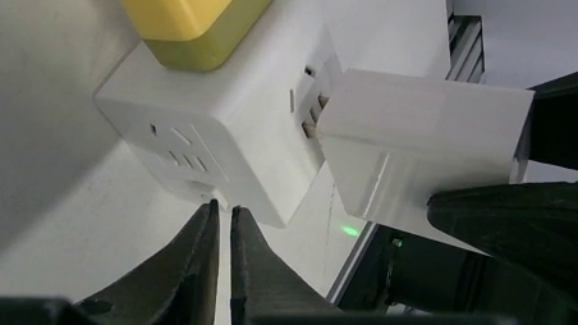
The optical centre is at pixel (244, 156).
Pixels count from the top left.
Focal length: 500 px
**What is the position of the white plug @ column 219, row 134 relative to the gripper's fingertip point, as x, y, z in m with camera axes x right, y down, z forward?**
(-0.001, -0.024, -0.007)

